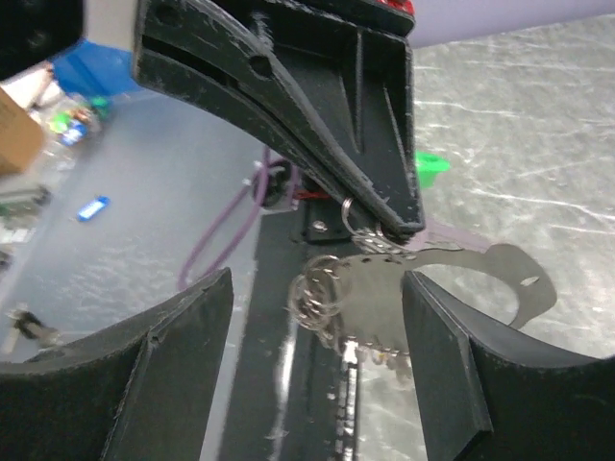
Checking: how far is the point at (413,228) from my camera right now in centimetres?

15.2 cm

Determine whether the point at (257,133) or the point at (449,365) is closer to the camera.

the point at (449,365)

Camera-to-point at (197,140) range in centimetres?

65.6 cm

Say whether the point at (215,178) is located less than 20 cm from the camera that shot this. Write 1 for yes and 0 for no.

0

Depth-wise, how much farther is the point at (464,137) than the point at (336,182) in centimetres?

34.0 cm

How distant is the point at (336,182) from the point at (464,137) in centimetres?

39.8 cm

